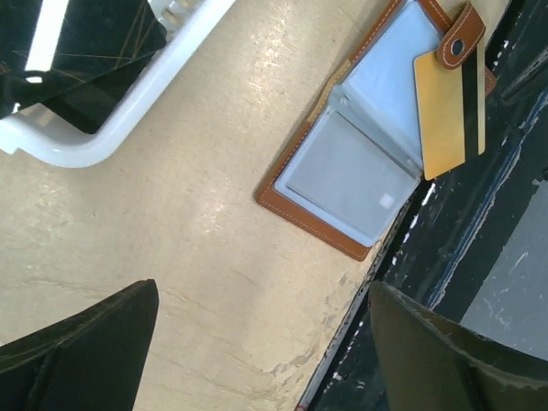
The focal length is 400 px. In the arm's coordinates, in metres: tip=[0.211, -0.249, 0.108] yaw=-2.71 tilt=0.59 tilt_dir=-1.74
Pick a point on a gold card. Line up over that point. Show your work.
Gold card: pixel (450, 89)
Going straight down, the gripper lands at: (208, 207)
Error right in the picture ~ 0.158 m
Error up in the picture ~ 0.067 m
Picture right, in the arm's axes = (cos(yaw), sin(yaw)) = (cos(-2.71), sin(-2.71)) = (-0.908, -0.418)
Picture up, in the arm's axes = (-sin(yaw), cos(yaw)) = (0.418, -0.908)
Move = error right * picture right + error up * picture up = 0.158 * (-0.908, -0.418) + 0.067 * (0.418, -0.908) = (-0.115, -0.127) m
Target = tip + move = (0.211, -0.249) + (-0.115, -0.127) = (0.096, -0.376) m
Length of the move = sqrt((-0.115)**2 + (-0.127)**2) = 0.171 m
Already lined up (within 0.02 m)? 0.171 >= 0.02, so no
